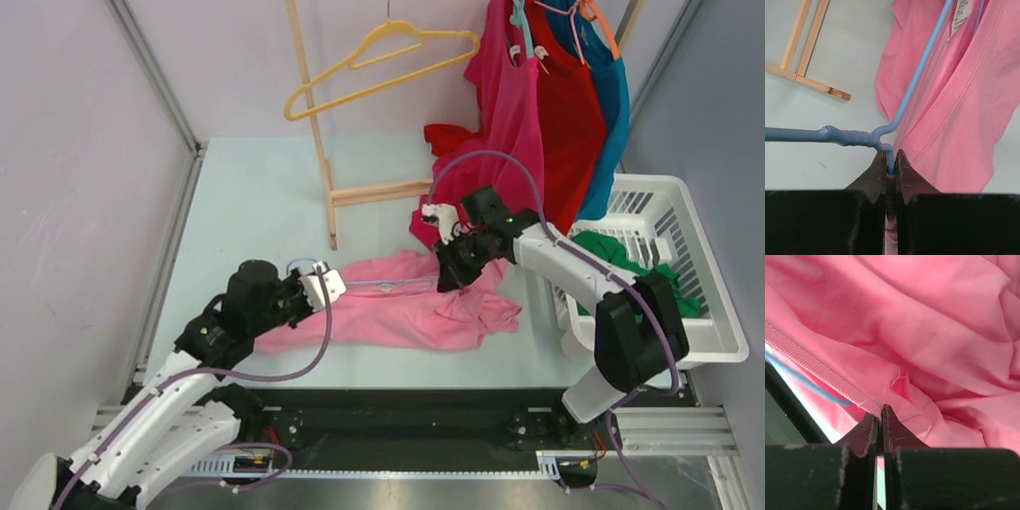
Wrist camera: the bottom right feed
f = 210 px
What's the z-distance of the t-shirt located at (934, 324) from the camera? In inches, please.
6.9 in
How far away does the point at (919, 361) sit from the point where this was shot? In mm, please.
194 mm
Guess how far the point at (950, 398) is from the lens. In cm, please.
20.4 cm
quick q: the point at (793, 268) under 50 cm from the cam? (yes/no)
Yes
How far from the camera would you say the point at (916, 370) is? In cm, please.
20.7 cm
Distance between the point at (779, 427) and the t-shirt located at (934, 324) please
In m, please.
0.301 m
